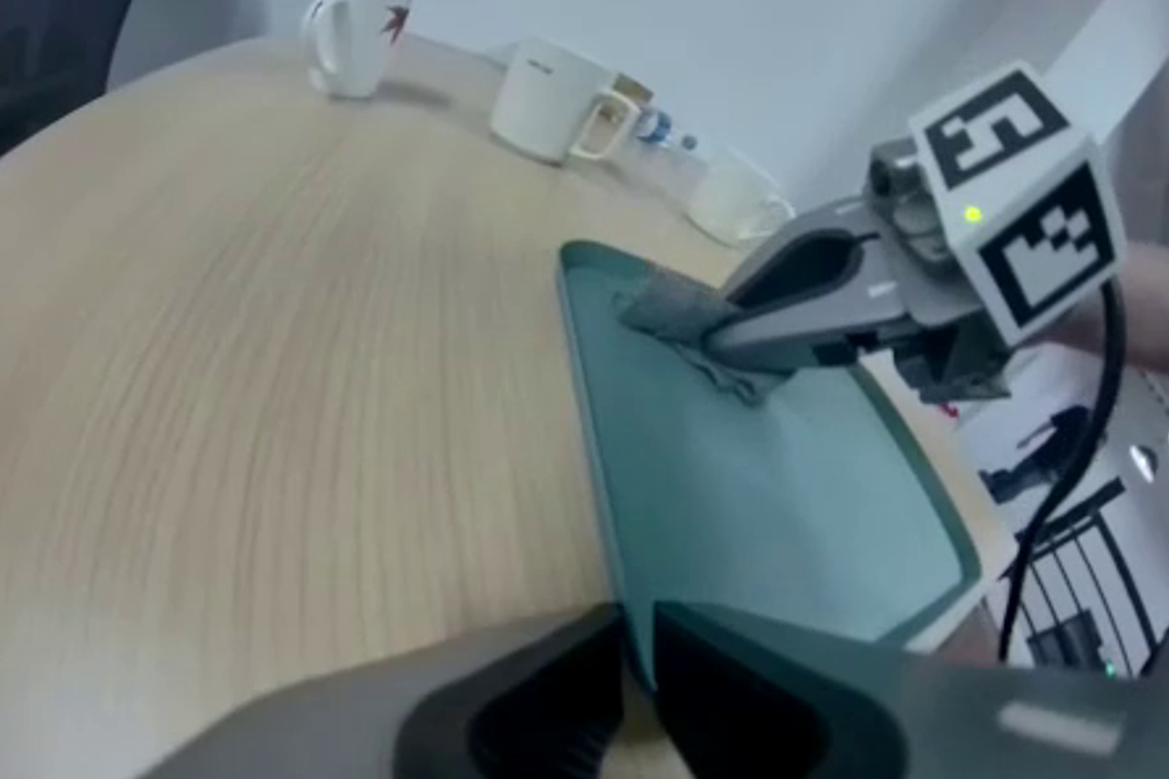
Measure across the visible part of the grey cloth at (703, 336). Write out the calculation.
Actual size ≈ 4.0 cm
Edge pixels: (687, 361), (726, 302)
Size in pixels = √((726 − 687)² + (361 − 302)²) = 71 px
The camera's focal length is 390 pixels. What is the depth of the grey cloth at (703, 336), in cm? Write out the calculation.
Distance from the camera = focal length × actual size ÷ size in pixels = 390 × 4.0 ÷ 71 = 22.0 cm
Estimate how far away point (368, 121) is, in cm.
22.7
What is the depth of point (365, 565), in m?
0.086
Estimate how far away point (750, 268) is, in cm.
20.7
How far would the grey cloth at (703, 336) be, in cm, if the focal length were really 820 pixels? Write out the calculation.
Distance from the camera = focal length × actual size ÷ size in pixels = 820 × 4.0 ÷ 71 = 46.2 cm
